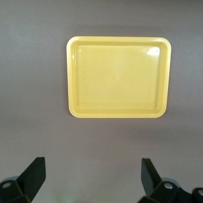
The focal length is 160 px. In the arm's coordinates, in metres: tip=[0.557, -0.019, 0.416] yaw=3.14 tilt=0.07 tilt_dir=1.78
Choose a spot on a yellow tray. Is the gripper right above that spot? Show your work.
Yellow tray: pixel (118, 39)
Where the gripper would land: (99, 97)
Gap right in the picture ≈ 0.061 m
Gap up in the picture ≈ 0.187 m
Picture right, in the arm's axes = (cos(yaw), sin(yaw)) = (cos(3.14), sin(3.14)) = (-1.000, 0.002)
Picture up, in the arm's axes = (-sin(yaw), cos(yaw)) = (-0.002, -1.000)
Move = gap right * picture right + gap up * picture up = 0.061 * (-1.000, 0.002) + 0.187 * (-0.002, -1.000) = (-0.061, -0.187) m
Goal = tip + move = (0.557, -0.019) + (-0.061, -0.187) = (0.496, -0.206) m
Distance to move = sqrt((-0.061)^2 + (-0.187)^2) = 0.197 m
Lined up (within 0.02 m)? 0.197 >= 0.02, so no
